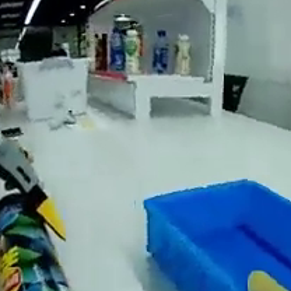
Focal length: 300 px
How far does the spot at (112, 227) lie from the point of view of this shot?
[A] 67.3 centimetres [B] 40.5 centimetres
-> [B] 40.5 centimetres
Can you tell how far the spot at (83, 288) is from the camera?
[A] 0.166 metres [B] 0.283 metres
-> [B] 0.283 metres
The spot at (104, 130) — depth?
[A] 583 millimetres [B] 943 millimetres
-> [B] 943 millimetres
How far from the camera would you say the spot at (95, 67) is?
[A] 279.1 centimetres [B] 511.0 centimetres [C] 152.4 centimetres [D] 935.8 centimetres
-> [C] 152.4 centimetres
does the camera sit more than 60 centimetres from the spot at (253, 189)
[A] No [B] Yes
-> [A] No
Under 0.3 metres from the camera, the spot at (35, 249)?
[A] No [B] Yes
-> [B] Yes
